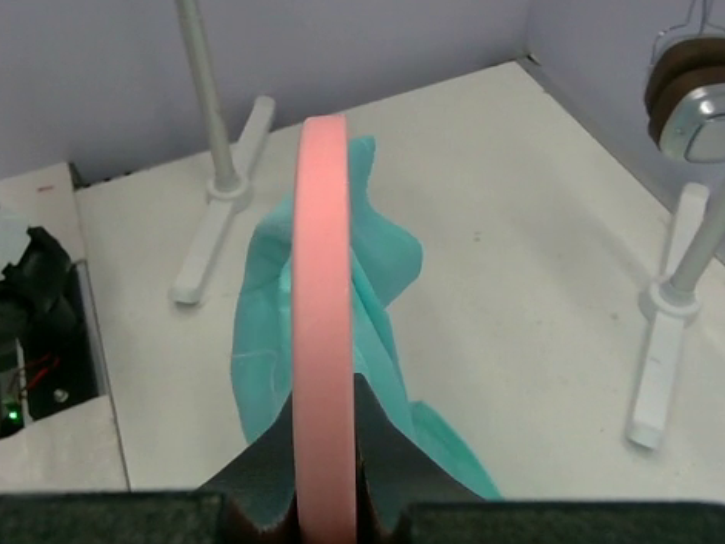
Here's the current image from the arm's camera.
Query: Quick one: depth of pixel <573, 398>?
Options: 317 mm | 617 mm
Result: 617 mm
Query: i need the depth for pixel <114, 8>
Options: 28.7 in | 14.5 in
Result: 28.7 in
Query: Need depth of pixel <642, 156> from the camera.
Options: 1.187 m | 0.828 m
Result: 0.828 m
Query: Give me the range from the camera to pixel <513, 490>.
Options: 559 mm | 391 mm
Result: 559 mm
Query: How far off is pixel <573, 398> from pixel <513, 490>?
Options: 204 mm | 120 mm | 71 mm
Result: 120 mm
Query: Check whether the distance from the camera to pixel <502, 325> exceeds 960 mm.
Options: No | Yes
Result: No
